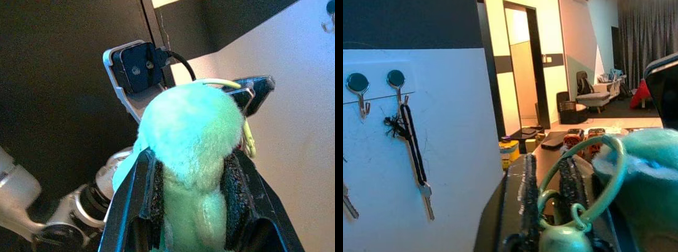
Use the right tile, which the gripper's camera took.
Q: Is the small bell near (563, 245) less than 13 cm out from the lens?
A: Yes.
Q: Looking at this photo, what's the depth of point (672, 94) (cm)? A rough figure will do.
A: Approx. 16 cm.
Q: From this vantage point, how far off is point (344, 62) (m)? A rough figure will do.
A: Approx. 0.25 m.
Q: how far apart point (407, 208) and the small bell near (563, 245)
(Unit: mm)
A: Approx. 275 mm.
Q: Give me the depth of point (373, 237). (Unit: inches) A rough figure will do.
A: Approx. 10 in.
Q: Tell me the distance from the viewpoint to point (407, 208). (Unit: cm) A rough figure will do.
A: Approx. 30 cm.
